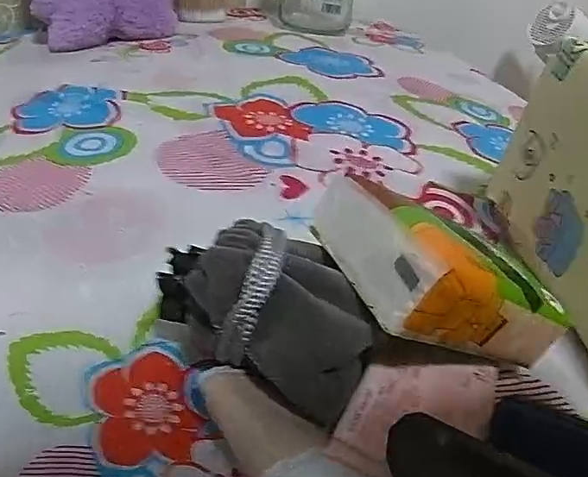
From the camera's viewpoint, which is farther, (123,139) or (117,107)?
(117,107)

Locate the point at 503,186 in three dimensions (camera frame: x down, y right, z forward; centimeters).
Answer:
(-2.6, 9.3, 22.4)

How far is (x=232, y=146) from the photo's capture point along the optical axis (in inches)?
10.87

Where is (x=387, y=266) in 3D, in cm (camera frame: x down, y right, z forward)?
(0.6, 2.2, 12.3)

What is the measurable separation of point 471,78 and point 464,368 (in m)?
0.400

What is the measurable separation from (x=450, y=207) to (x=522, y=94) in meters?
0.761

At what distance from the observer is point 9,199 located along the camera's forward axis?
0.716ft

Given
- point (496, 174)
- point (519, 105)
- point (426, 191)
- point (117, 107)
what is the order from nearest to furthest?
point (496, 174) < point (426, 191) < point (117, 107) < point (519, 105)

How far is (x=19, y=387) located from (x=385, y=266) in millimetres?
109

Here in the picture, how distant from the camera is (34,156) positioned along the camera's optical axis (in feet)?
0.833

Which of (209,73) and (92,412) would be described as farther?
(209,73)

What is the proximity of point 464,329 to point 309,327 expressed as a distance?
1.54 inches

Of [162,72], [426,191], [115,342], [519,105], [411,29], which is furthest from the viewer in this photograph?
[411,29]

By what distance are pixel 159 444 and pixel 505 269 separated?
10.5 centimetres

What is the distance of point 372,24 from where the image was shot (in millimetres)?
608

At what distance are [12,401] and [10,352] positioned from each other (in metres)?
0.020

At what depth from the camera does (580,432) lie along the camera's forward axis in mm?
105

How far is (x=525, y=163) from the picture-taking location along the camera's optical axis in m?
0.210

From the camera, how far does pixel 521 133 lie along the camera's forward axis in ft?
0.705

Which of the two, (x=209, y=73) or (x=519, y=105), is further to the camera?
(x=519, y=105)

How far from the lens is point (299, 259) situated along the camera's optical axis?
5.57 inches

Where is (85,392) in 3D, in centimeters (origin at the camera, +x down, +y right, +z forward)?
(4.3, -6.0, 14.0)

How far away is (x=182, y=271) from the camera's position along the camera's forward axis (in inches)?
5.83
